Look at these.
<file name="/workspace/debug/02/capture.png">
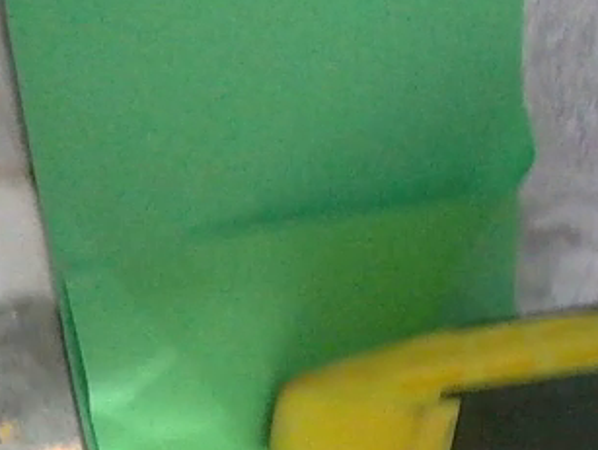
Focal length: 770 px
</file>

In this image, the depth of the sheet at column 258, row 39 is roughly 117mm.
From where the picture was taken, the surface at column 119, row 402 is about 114mm away.
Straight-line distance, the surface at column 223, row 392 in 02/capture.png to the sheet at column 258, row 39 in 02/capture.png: 56mm.
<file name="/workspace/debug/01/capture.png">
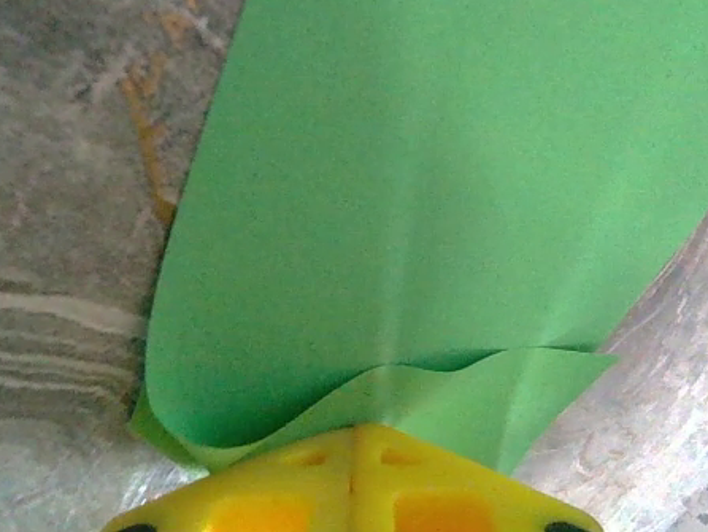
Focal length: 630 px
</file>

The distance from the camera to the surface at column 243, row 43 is 45mm.
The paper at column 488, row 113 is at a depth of 69mm.
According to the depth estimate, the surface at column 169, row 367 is 61mm from the camera.
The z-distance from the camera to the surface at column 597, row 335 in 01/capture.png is 132mm.
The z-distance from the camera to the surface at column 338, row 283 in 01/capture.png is 71mm.
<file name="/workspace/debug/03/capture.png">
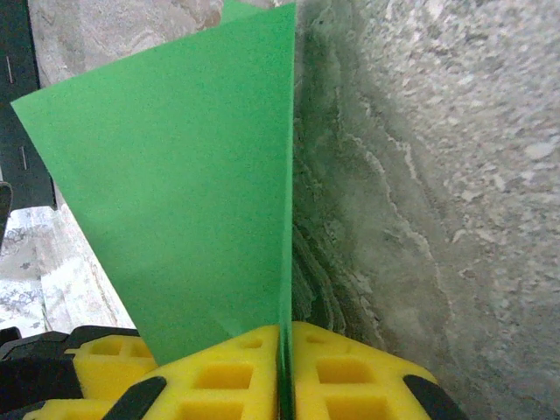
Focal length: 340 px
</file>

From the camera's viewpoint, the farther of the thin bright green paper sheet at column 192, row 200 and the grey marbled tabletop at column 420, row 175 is the thin bright green paper sheet.
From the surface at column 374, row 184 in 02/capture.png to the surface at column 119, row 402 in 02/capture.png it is 57mm.
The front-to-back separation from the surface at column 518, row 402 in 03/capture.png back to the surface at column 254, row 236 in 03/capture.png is 37mm.
